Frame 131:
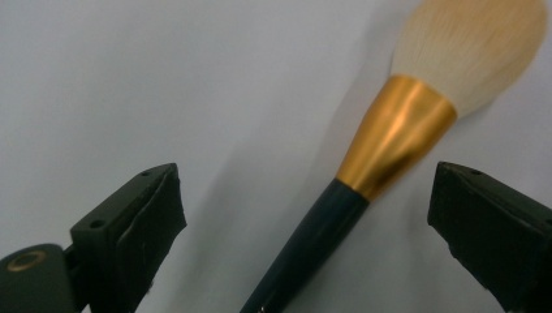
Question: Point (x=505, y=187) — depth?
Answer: Point (x=505, y=187) sits about 72 mm away.

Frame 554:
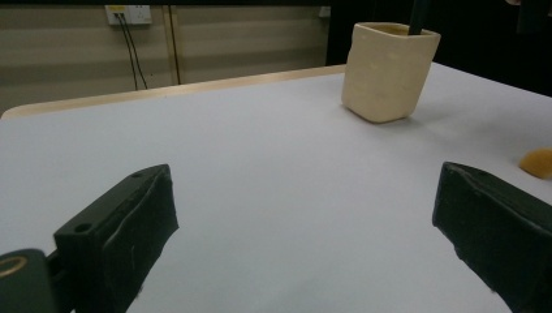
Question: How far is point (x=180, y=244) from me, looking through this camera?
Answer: Looks like 197 mm.

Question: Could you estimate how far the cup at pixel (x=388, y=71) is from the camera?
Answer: Estimated at 323 mm.

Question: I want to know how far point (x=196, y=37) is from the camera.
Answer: I'd estimate 1413 mm.

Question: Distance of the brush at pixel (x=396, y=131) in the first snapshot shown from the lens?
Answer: 103 mm, roughly.

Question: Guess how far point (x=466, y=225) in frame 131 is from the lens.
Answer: 76 mm from the camera.

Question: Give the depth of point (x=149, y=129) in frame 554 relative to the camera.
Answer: It's roughly 321 mm from the lens.

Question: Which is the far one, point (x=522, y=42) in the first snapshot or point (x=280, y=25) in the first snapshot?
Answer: That would be point (x=280, y=25) in the first snapshot.

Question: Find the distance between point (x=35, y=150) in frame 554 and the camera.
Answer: 276 mm from the camera.

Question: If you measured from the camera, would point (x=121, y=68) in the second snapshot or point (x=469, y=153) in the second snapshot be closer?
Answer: Point (x=469, y=153) in the second snapshot, by the look of it.

